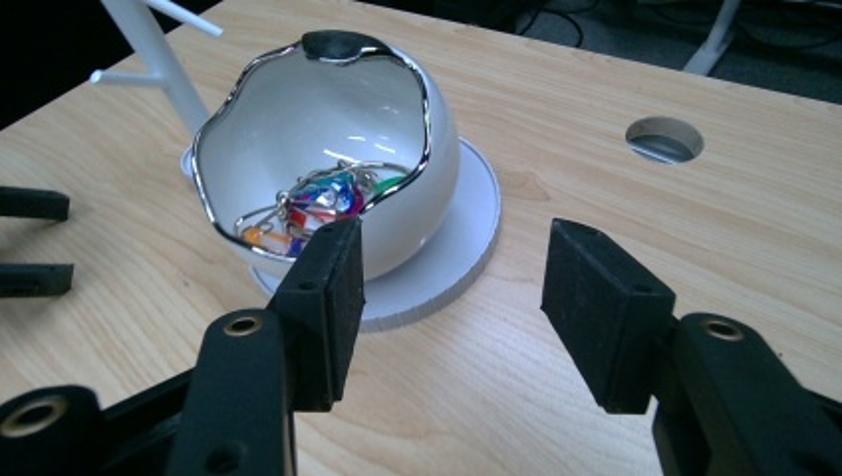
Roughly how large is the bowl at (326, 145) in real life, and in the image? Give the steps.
Real size ≈ 12.2 cm
Opposite edges: (254, 265), (408, 57)
Size in the image = √((408 − 254)² + (265 − 57)²) = 259 px
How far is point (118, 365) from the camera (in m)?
0.251
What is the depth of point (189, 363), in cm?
24.5
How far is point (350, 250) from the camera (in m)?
0.094
